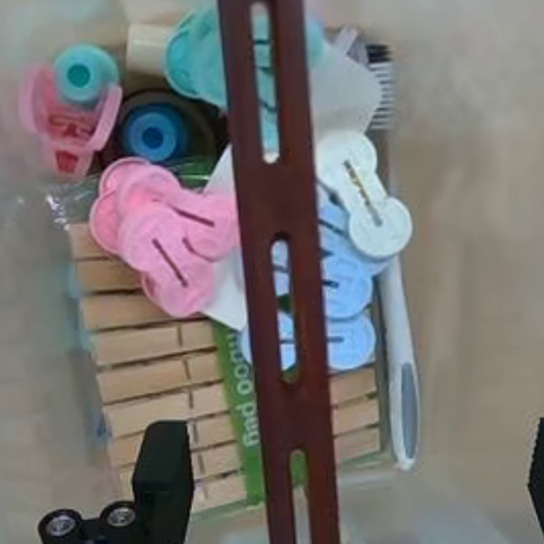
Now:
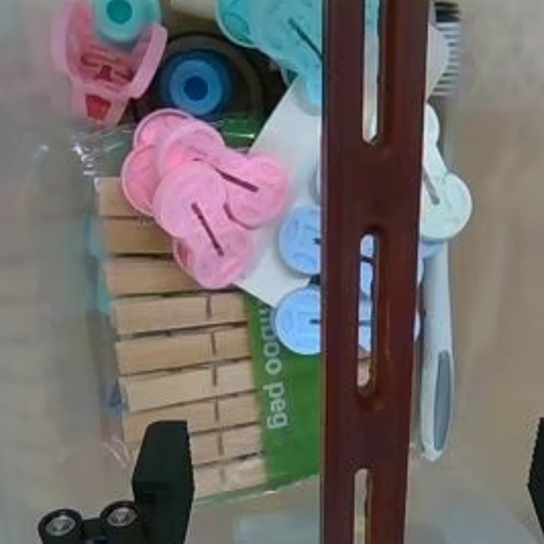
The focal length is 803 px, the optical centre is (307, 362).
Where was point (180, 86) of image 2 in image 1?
[139, 137]
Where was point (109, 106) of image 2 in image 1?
[77, 160]
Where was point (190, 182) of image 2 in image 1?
[149, 220]
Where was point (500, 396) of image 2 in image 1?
[467, 404]
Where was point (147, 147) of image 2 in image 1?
[112, 193]
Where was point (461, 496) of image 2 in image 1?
[437, 501]
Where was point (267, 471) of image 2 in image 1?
[247, 487]
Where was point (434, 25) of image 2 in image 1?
[367, 66]
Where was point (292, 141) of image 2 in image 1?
hidden
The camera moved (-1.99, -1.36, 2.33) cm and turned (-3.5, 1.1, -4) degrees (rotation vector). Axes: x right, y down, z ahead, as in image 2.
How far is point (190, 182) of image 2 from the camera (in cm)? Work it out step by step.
In image 1: (149, 220)
Lens distortion: small
Without the rotation = (149, 220) rotated by (3.5, -1.1, 4) degrees = (143, 157)
Disparity in x = 143 - 190 = -47 px
Pixels from centre = 143 - 307 = -164 px
Depth = (focal length · move right - pixels from centre · move ahead) / disparity = (803 · (-1.99) - (-164) · 2.33) / (-47) = (-1597.97 - (-382.12)) / (-47) = -1215.85 / (-47) = 25.9 cm
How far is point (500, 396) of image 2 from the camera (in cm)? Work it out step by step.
In image 1: (467, 404)
Lens distortion: small
Without the rotation = (467, 404) rotated by (3.5, -1.1, 4) degrees = (449, 365)
Disparity in x = 449 - 500 = -51 px
Pixels from centre = 449 - 307 = 142 px
Depth = (focal length · move right - pixels from centre · move ahead) / disparity = (803 · (-1.99) - 142 · 2.33) / (-51) = (-1597.97 - 330.86) / (-51) = -1928.83 / (-51) = 37.8 cm
